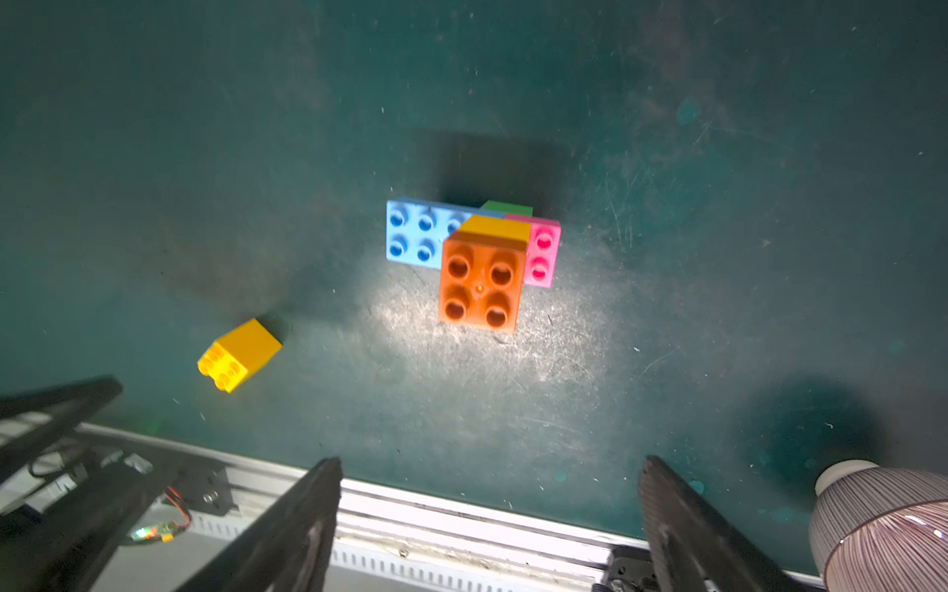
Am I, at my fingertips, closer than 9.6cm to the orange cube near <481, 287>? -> Yes.
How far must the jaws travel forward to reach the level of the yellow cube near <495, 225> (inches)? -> Approximately 3.5in.
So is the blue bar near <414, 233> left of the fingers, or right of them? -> Left.
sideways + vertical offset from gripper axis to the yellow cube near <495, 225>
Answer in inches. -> Right: 0.2in; up: 1.8in.
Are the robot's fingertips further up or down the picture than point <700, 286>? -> Down.
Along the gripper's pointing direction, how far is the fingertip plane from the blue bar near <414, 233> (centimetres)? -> Approximately 12.1cm.
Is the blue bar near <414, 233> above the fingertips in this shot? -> Yes.
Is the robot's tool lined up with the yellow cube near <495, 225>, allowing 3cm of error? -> No.
